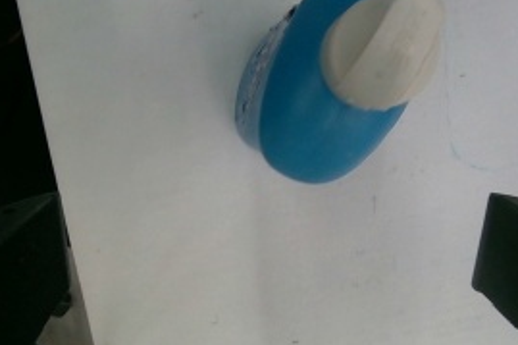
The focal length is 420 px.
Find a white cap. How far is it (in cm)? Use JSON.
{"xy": [382, 37], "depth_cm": 11.3}
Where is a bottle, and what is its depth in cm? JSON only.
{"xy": [343, 62], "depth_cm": 11.9}
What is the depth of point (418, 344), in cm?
35.0
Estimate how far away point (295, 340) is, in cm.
34.4
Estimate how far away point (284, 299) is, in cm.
33.6
